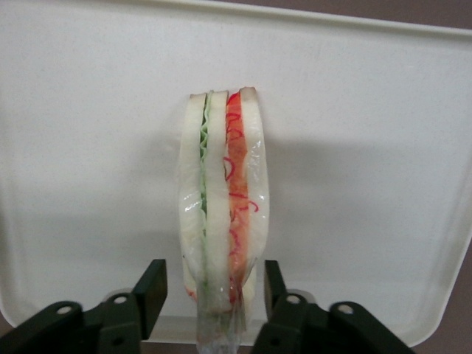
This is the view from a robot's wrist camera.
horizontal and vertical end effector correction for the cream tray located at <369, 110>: Right by 4.2 in and up by 3.7 in
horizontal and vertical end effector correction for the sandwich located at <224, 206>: Right by 0.2 in and up by 1.7 in
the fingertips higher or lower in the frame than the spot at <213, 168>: Lower
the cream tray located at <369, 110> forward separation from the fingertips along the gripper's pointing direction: 2.3 in
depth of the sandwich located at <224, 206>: 5.6 in
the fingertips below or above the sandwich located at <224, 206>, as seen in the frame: Below
